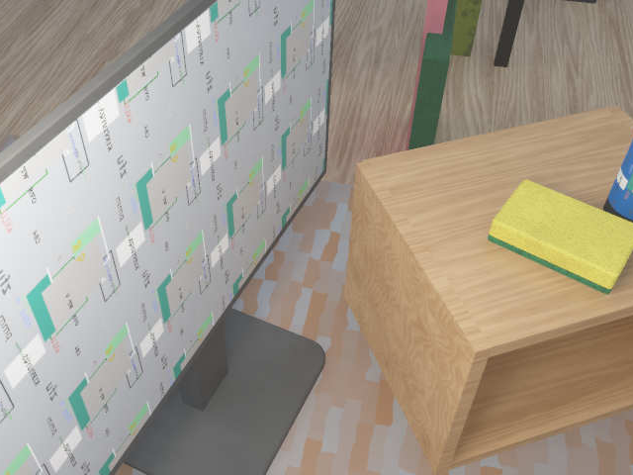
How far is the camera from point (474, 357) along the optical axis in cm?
56.3

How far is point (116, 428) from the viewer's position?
539 mm

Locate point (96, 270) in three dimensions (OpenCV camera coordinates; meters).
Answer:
(-0.141, 0.021, 0.442)

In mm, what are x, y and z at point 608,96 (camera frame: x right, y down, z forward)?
(1084, -524, 2654)

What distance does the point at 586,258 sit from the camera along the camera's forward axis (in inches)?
23.54

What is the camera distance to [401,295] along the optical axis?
0.68 metres

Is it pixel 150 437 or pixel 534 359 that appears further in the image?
pixel 534 359

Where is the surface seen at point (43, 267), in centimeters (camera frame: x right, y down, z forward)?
(-15.5, 1.7, 39.0)

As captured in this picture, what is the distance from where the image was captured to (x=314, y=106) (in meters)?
0.72

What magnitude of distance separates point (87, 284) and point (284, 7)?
288 millimetres

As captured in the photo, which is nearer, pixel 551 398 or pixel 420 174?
pixel 420 174

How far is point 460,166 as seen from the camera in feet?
2.36

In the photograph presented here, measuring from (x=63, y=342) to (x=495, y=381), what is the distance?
49.7cm

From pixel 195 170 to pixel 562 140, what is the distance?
423mm

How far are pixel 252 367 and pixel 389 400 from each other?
154 millimetres

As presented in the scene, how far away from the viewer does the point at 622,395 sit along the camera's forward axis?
76.5 centimetres

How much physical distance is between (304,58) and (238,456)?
0.40 metres

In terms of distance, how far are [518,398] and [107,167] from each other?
0.53 meters

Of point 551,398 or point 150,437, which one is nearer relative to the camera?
point 150,437

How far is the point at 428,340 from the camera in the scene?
25.31 inches

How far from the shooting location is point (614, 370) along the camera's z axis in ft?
2.58
